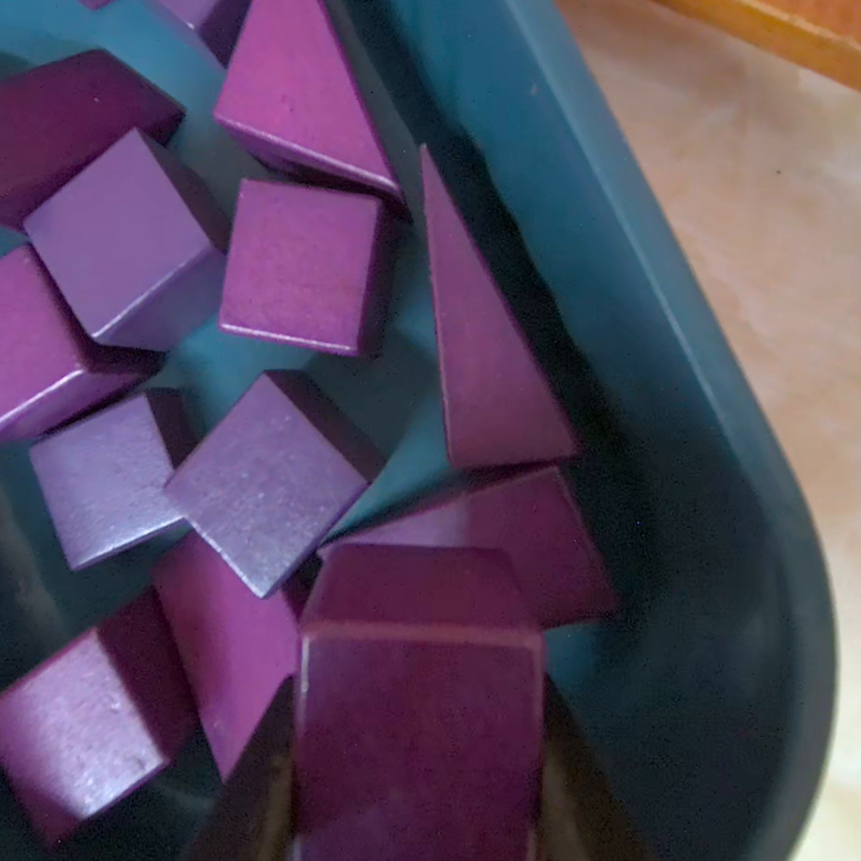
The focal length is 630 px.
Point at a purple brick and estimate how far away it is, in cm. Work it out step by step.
Pixel: (94, 720)
Endpoints: (53, 655), (142, 783)
Size in the image = √((142 - 53)² + (783 - 655)²) = 156 px
Actual size ≈ 3.0 cm
Distance from the camera = focal length · actual size / size in the image = 630 · 3.0 / 156 = 12.1 cm
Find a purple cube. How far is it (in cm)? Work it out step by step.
Pixel: (424, 646)
Endpoints: (295, 713), (542, 722)
Size in the image = √((542 - 295)² + (722 - 713)²) = 247 px
Actual size ≈ 2.9 cm
Distance from the camera = focal length · actual size / size in the image = 630 · 2.9 / 247 = 7.4 cm
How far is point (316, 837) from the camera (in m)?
0.073
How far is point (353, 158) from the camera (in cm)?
12.3
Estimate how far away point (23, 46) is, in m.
0.161
